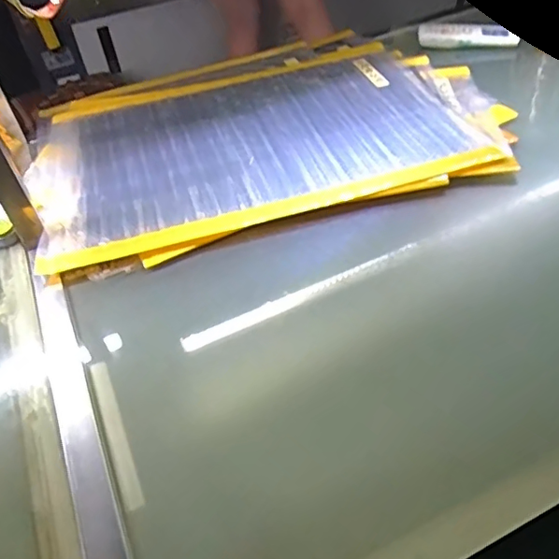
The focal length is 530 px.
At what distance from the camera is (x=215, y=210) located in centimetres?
63.0

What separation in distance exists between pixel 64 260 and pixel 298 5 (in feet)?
3.585

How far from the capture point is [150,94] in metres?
0.868

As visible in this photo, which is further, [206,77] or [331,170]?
[206,77]

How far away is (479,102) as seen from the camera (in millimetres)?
743

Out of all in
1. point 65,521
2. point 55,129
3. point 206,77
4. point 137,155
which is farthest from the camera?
point 206,77

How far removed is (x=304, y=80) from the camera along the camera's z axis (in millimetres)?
857

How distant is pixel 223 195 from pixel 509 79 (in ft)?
1.878

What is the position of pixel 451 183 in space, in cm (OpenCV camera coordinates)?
(20.5, -11.4, 63.5)

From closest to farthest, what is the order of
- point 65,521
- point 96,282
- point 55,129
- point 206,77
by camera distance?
point 65,521 → point 96,282 → point 55,129 → point 206,77

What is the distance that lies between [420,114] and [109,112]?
0.474 m

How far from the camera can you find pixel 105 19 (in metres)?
1.504

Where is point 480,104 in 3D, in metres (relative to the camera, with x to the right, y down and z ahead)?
(0.279, -0.243, 0.739)

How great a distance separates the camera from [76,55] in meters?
1.535

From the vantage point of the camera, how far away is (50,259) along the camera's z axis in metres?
0.598

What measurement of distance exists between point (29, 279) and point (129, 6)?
1223 mm

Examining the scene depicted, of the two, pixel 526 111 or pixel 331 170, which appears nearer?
pixel 331 170

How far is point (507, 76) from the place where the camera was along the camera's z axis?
89.8 centimetres

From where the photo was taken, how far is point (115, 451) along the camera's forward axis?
432mm

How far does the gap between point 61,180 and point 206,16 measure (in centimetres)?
116.5

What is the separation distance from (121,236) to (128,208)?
4.8cm

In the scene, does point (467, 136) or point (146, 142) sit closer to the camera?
point (467, 136)

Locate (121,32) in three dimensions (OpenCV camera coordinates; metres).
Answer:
(-0.462, -0.725, 1.561)
